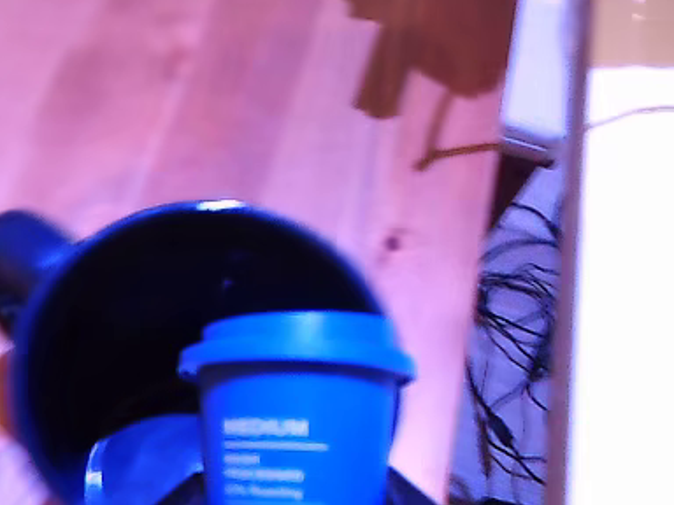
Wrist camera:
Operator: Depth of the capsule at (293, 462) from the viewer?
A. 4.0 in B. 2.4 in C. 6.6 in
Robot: A
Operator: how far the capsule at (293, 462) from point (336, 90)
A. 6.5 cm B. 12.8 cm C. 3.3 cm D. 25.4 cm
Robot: D
